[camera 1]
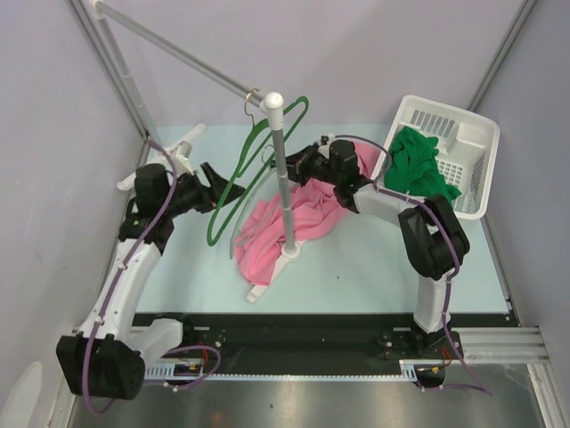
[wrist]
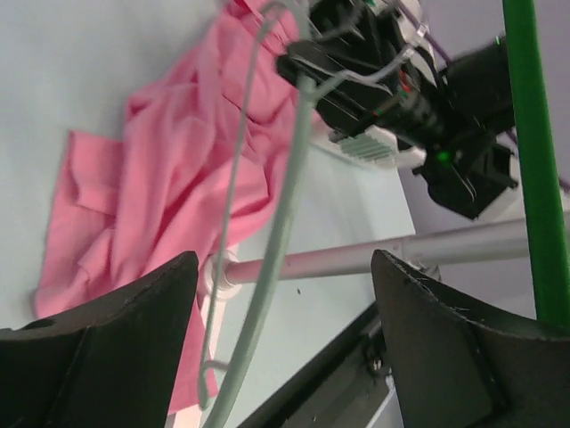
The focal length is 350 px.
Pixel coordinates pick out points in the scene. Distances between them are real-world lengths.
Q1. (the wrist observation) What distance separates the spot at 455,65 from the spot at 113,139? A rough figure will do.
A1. Roughly 33 centimetres

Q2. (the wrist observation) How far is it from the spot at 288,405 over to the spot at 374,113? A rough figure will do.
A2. Roughly 40 centimetres

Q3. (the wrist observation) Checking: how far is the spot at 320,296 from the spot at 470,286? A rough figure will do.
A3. Roughly 52 centimetres

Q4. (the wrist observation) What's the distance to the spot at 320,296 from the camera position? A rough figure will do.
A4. Roughly 56 centimetres

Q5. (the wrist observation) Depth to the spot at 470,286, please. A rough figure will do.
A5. Roughly 88 centimetres

